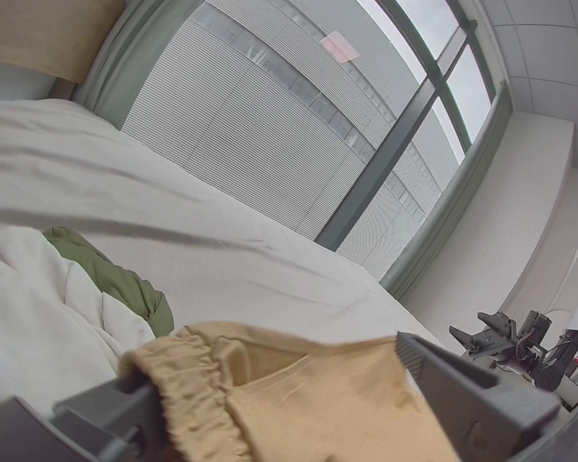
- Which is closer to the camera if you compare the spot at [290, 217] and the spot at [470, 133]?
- The spot at [290, 217]
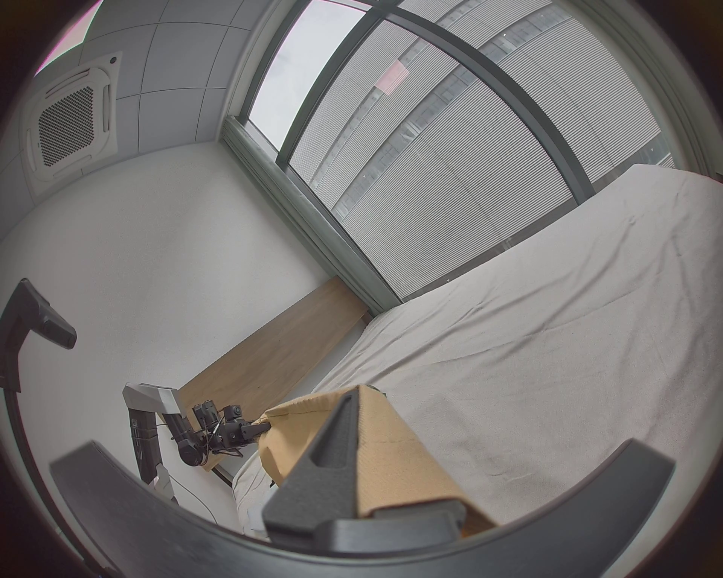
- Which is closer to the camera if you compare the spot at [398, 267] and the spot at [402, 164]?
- The spot at [402, 164]
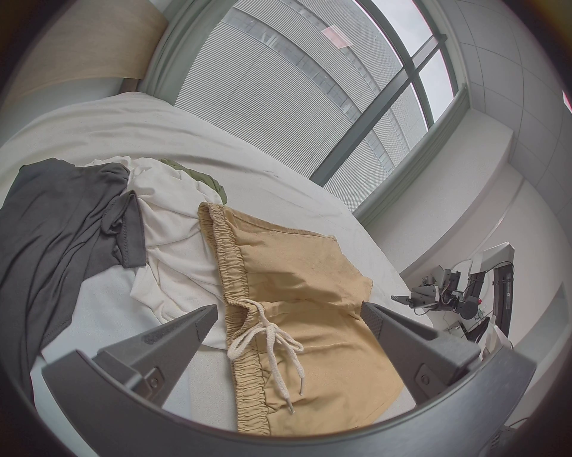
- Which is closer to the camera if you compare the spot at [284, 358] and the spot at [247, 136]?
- The spot at [284, 358]
